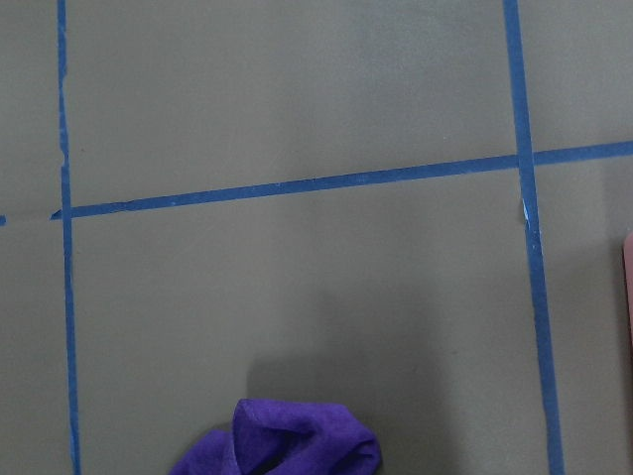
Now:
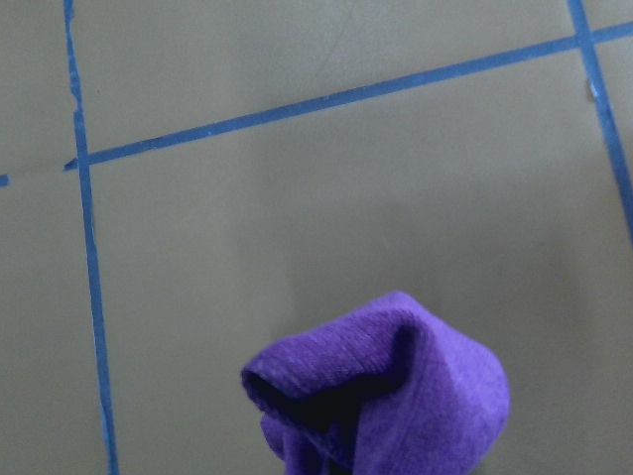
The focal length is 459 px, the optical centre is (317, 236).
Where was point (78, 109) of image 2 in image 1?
[65, 164]
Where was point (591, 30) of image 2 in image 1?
[533, 151]
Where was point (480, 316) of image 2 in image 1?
[390, 408]
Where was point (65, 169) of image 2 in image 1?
[52, 218]
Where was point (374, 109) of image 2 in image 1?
[320, 202]
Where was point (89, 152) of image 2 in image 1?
[72, 206]
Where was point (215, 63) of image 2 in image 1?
[184, 138]
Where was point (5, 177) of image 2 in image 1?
[3, 217]
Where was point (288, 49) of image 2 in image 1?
[249, 132]
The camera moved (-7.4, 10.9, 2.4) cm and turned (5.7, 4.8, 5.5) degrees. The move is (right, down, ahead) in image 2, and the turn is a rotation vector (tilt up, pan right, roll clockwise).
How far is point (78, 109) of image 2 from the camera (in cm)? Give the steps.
In image 1: (65, 164)
Lens distortion: small
With the camera's turn undone = (65, 164) rotated by (-5.7, -4.8, -5.5) degrees = (11, 235)
Parallax in y = 235 − 109 = 126 px
Pixels from centre = 235 − 236 = -1 px
Depth = (focal length × move down − pixels from centre × move ahead) ÷ parallax = (459 × 10.9 − (-1) × 2.4) ÷ 126 = (5003.1 − (-2.4)) ÷ 126 = 5005.5 ÷ 126 = 39.7 cm
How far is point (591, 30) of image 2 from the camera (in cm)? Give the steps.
In image 1: (533, 151)
Lens distortion: small
With the camera's turn undone = (533, 151) rotated by (-5.7, -4.8, -5.5) degrees = (478, 182)
Parallax in y = 182 − 30 = 152 px
Pixels from centre = 182 − 236 = -54 px
Depth = (focal length × move down − pixels from centre × move ahead) ÷ parallax = (459 × 10.9 − (-54) × 2.4) ÷ 152 = (5003.1 − (-129.6)) ÷ 152 = 5132.7 ÷ 152 = 33.8 cm
